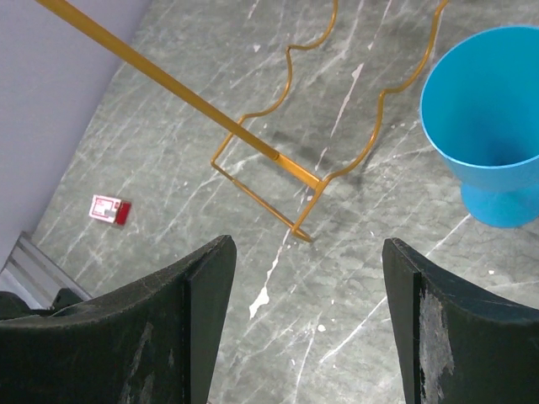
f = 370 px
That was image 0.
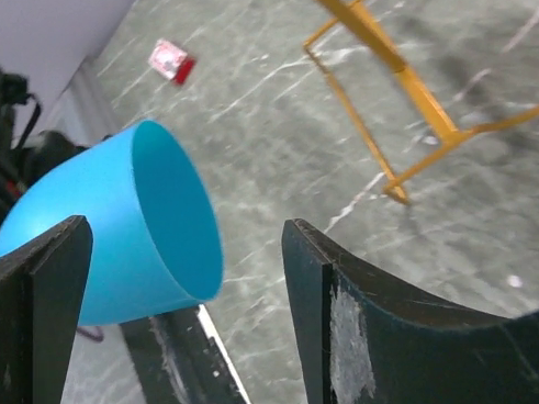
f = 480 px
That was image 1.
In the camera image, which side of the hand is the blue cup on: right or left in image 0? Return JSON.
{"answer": "right"}
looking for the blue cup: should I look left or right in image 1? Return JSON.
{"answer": "left"}
